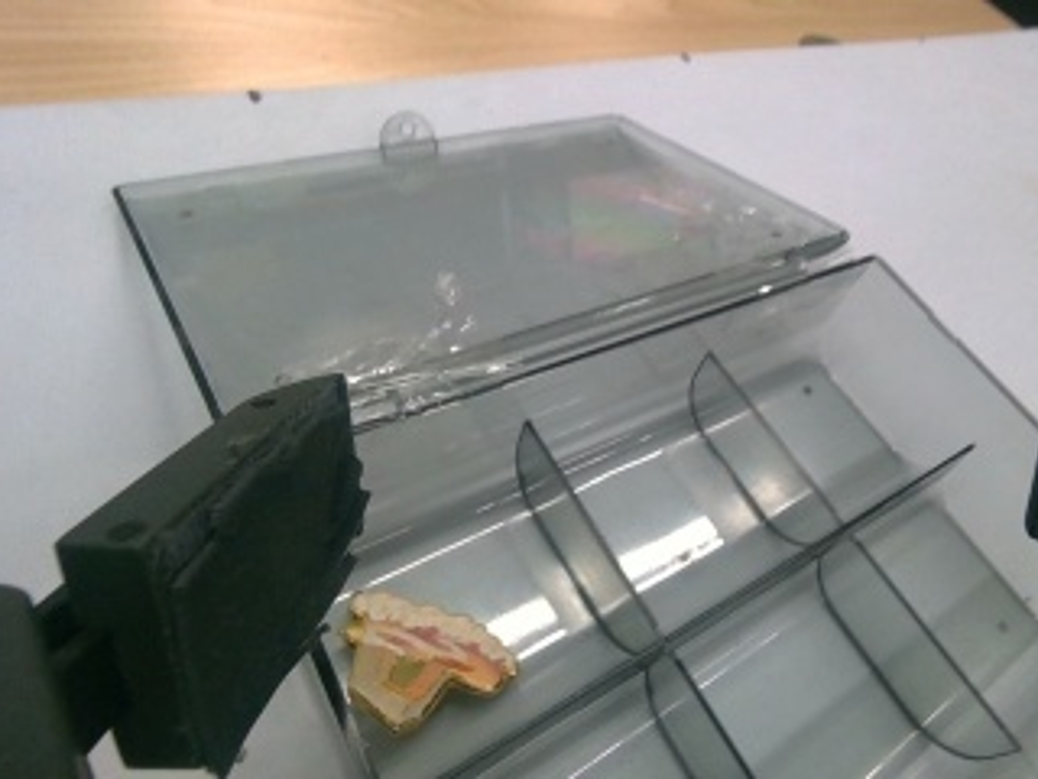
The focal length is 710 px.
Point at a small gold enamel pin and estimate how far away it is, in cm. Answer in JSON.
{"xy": [429, 650], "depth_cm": 15.1}
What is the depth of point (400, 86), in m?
0.277
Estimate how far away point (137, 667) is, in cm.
5.7
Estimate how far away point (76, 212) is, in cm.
20.2
